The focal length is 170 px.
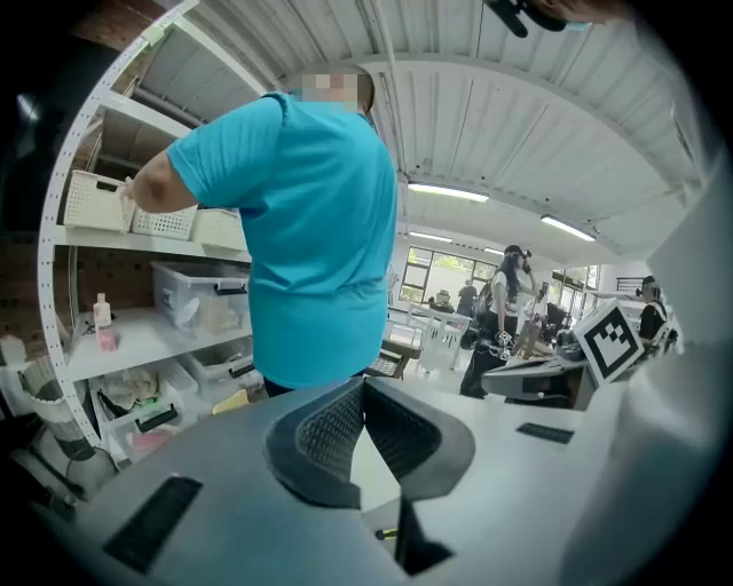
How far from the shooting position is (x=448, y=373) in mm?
2041

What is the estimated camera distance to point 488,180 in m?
1.958

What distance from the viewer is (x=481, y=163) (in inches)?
66.82

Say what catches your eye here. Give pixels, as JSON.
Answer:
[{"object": "knife", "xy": [387, 533]}]

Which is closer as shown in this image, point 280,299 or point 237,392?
point 280,299

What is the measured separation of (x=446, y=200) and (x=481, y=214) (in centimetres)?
82.7

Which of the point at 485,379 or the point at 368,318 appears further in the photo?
the point at 368,318

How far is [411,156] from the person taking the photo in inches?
79.64

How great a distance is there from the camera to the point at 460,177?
2155mm

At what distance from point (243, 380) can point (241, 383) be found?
0.026 meters

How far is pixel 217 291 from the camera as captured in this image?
593 millimetres

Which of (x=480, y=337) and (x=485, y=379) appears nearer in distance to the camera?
(x=485, y=379)

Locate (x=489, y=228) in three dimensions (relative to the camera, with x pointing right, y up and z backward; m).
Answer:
(2.926, 1.545, -3.335)

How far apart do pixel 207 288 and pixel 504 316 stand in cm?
209.6

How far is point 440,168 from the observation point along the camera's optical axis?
2.109 m

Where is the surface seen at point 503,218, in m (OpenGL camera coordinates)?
(2.783, 1.530, -2.712)

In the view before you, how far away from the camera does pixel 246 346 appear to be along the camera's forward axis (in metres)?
0.925

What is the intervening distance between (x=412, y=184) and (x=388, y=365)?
234.9cm
